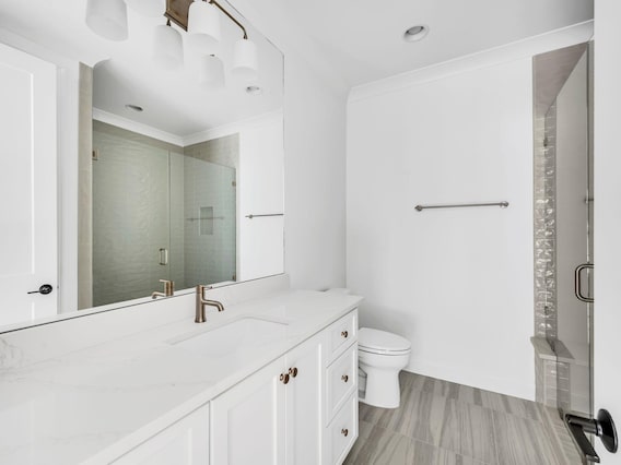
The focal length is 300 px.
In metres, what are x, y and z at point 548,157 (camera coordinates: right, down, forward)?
(1.60, -0.50, 2.05)

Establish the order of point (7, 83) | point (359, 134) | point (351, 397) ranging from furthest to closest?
point (359, 134), point (351, 397), point (7, 83)

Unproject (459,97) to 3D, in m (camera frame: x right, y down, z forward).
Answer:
(1.14, -1.03, 2.32)

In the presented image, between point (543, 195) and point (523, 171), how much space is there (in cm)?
21

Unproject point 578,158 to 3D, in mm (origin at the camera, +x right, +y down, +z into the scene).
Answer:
(1519, -418, 1725)

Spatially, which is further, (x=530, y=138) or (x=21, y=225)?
(x=530, y=138)

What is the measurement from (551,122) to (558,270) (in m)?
0.98

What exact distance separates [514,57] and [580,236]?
4.33 ft

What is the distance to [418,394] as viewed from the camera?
216cm

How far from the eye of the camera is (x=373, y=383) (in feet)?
6.67

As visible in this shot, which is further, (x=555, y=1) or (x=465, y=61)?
(x=465, y=61)

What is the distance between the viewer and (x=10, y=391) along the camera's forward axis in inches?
26.7

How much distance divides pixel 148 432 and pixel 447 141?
2.51m

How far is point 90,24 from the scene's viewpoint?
38.6 inches

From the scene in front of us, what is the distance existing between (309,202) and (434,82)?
140cm

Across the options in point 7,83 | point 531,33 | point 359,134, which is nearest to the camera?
point 7,83

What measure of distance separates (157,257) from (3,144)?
0.57m

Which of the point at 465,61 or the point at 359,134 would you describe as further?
the point at 359,134

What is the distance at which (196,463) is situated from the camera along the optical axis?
2.23 feet

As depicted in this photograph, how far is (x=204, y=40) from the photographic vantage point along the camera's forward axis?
1.28 meters

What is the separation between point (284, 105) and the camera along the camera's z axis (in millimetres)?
1938

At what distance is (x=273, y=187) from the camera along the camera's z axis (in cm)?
187

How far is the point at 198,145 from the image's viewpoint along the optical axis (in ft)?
4.60
